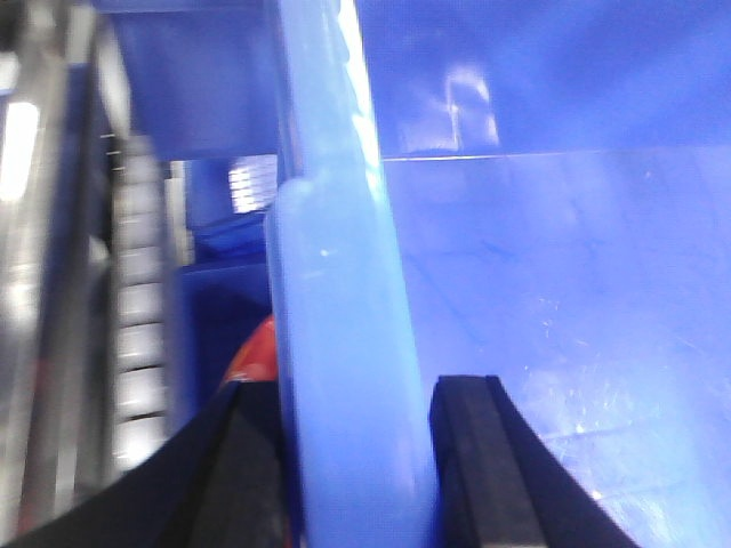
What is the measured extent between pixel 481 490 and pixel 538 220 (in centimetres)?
26.2

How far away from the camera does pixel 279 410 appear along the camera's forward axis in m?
0.095

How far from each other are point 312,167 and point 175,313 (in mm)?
381

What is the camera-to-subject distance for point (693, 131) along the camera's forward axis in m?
0.328

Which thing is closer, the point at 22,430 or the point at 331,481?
the point at 331,481

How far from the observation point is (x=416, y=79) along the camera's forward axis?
0.266 meters

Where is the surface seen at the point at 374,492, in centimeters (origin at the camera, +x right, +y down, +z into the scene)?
(0.3, 3.7, 8.6)

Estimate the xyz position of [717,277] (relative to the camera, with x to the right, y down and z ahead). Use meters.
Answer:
(0.209, 0.017, 0.325)

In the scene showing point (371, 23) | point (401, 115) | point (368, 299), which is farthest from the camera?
point (401, 115)

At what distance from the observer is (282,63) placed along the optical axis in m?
0.115

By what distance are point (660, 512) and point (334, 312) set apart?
26.0 centimetres

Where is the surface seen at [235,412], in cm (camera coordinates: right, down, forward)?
(-1.9, 2.7, 9.4)

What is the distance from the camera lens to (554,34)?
0.839 ft

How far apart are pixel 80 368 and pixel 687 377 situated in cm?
36.9

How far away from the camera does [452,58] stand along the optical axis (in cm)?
25.8

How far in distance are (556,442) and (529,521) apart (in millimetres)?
224

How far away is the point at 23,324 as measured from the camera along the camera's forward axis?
371mm

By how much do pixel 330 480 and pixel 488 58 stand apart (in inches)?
8.81

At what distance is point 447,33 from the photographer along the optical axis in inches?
9.69

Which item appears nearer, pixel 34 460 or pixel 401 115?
pixel 401 115

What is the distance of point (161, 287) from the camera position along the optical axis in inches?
18.08

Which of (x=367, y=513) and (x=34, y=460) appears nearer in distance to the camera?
(x=367, y=513)

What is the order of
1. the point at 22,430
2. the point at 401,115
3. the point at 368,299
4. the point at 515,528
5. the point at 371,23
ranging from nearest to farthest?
the point at 515,528, the point at 368,299, the point at 371,23, the point at 401,115, the point at 22,430
